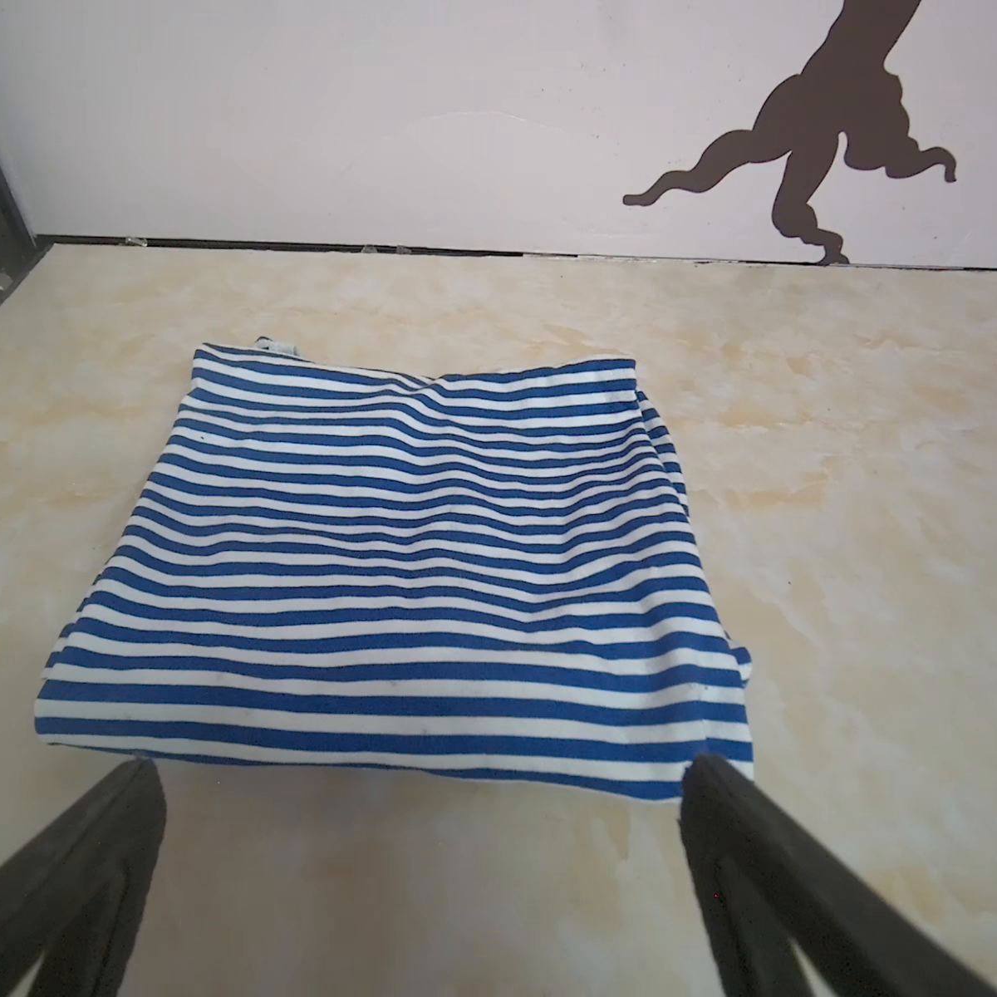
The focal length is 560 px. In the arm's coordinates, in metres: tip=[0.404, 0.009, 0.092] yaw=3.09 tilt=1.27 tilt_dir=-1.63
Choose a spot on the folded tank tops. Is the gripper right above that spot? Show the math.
Folded tank tops: pixel (388, 562)
Going straight down, the gripper lands at: (401, 917)
Offset right in the image ≈ -0.006 m
Offset up in the image ≈ 0.100 m
Image right, in the arm's axes = (cos(yaw), sin(yaw)) = (cos(3.09), sin(3.09)) = (-0.999, 0.052)
Image up, in the arm's axes = (-sin(yaw), cos(yaw)) = (-0.052, -0.999)
Move = offset right * image right + offset up * image up = -0.006 * (-0.999, 0.052) + 0.100 * (-0.052, -0.999) = (0.001, -0.100) m
Target = tip + move = (0.404, 0.009) + (0.001, -0.100) = (0.405, -0.091) m
Distance to move = sqrt(0.001^2 + (-0.100)^2) = 0.100 m
Lined up (within 0.02 m)? 0.100 >= 0.02, so no
